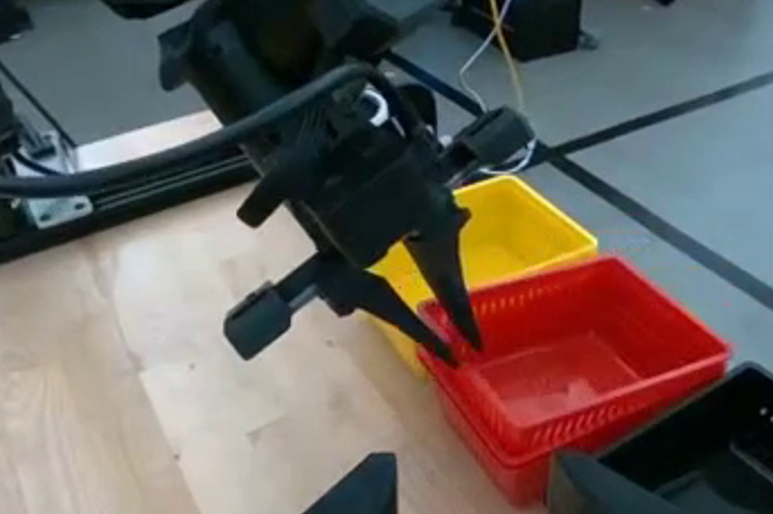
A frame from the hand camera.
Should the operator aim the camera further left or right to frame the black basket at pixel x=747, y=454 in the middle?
right
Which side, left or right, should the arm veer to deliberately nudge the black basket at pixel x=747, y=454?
right
